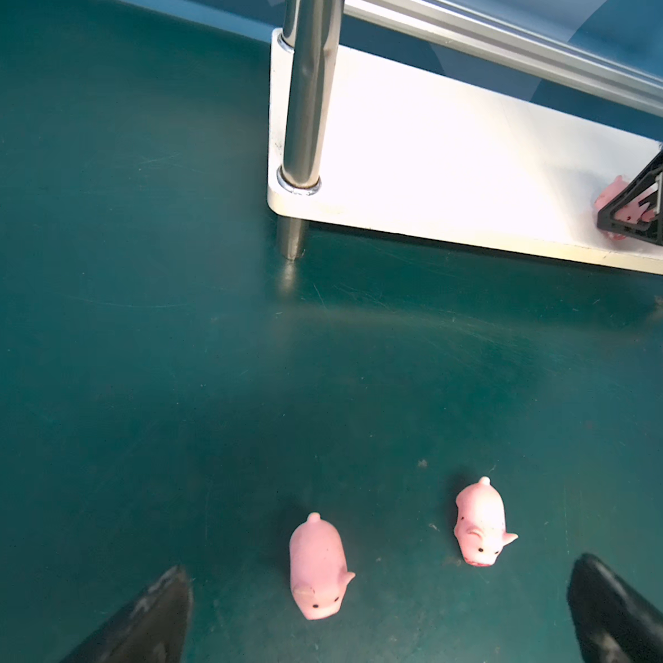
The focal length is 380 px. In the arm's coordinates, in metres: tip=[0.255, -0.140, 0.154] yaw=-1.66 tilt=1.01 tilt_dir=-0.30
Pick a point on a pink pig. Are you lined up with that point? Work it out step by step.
Pink pig: at (323, 577)
Where the gripper would land, going straight down: (301, 582)
Offset right in the image ≈ 0.011 m
Offset up in the image ≈ 0.002 m
Image right, in the arm's axes = (cos(yaw), sin(yaw)) = (cos(-1.66), sin(-1.66)) = (-0.089, -0.996)
Image up, in the arm's axes = (-sin(yaw), cos(yaw)) = (0.996, -0.089)
Move = offset right · image right + offset up · image up = 0.011 · (-0.089, -0.996) + 0.002 · (0.996, -0.089) = (0.001, -0.011) m
Goal = tip + move = (0.255, -0.140) + (0.001, -0.011) = (0.256, -0.151) m
Distance to move = √(0.001² + (-0.011)²) = 0.011 m
Lined up (within 0.02 m)? 0.011 < 0.02, so yes
